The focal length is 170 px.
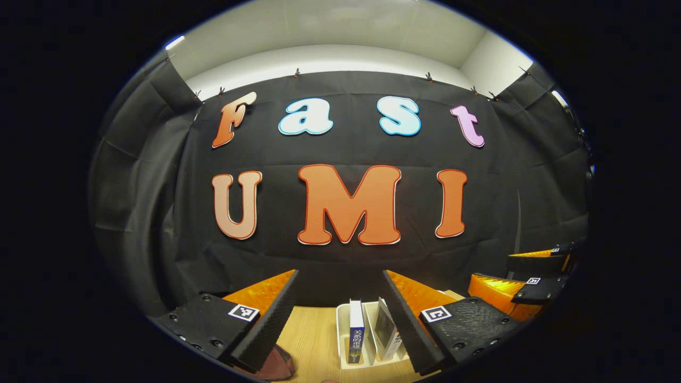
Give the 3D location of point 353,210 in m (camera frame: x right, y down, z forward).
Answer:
(0.050, 0.052, 0.584)

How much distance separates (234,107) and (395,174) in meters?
0.827

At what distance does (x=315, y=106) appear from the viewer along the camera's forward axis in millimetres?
612

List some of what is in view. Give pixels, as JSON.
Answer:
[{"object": "light wooden tabletop", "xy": [314, 340]}]

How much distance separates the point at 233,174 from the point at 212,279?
0.624 metres

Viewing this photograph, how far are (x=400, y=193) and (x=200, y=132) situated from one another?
3.399 feet

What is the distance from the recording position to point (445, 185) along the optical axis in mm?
584

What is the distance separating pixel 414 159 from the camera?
1.966 feet

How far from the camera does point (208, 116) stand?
24.70 inches

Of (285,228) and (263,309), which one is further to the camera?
(285,228)

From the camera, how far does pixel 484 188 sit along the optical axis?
0.592 meters

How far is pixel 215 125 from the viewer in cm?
62.3

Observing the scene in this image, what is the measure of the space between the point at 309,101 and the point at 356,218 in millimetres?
578

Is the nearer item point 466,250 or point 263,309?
point 263,309

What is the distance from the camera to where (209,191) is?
2.001ft

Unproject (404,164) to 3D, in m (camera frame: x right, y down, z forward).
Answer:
(0.247, -0.139, 0.600)

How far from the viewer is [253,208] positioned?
59.5 centimetres
